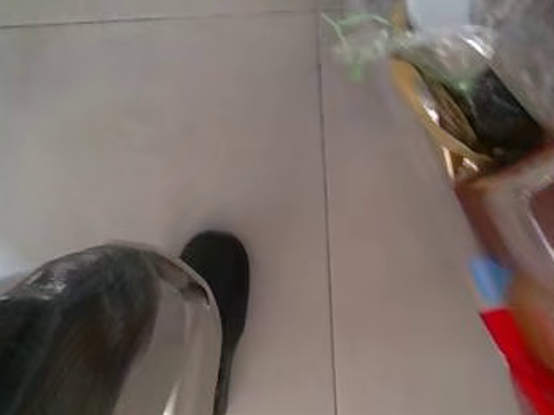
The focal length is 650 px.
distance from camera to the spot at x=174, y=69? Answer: Around 68.8 cm.
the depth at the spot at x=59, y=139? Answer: Around 69.1 cm.
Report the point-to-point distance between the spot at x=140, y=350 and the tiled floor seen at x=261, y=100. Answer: Around 59.7 cm.
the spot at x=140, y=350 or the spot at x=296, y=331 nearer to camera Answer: The spot at x=140, y=350.
